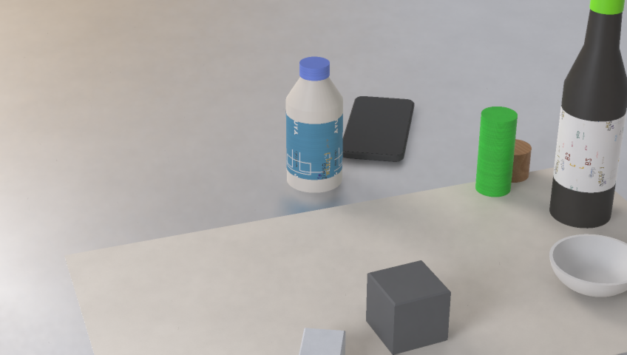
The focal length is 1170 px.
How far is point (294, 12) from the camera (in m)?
1.634
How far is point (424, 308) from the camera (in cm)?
94.7
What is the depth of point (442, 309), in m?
0.955
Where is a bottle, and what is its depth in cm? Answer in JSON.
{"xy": [591, 123], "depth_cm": 107.8}
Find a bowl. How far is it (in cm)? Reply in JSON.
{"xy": [591, 264], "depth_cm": 106.7}
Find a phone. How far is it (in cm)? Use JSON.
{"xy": [378, 129], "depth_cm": 130.1}
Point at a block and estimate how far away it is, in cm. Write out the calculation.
Location: (407, 307)
Endpoints: (398, 265), (418, 348)
Size in pixels = √((418 − 398)² + (348 − 265)²) = 85 px
Actual size ≈ 7.0 cm
Distance = focal length × actual size / size in pixels = 1170 × 7.0 / 85 = 96.4 cm
